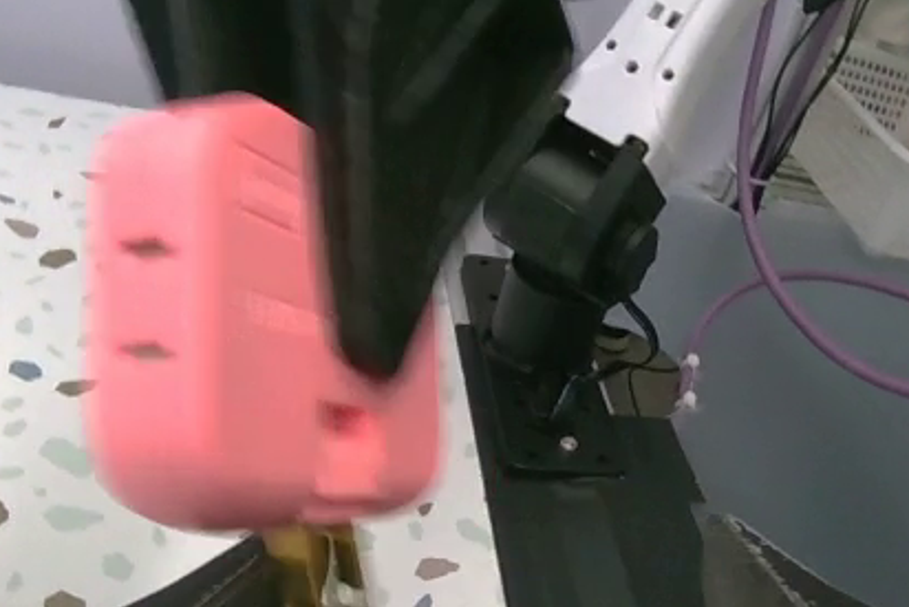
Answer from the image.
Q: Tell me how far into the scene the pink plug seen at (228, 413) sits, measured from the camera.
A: 4.0 inches
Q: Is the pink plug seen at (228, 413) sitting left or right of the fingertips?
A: left
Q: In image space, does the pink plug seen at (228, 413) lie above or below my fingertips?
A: above
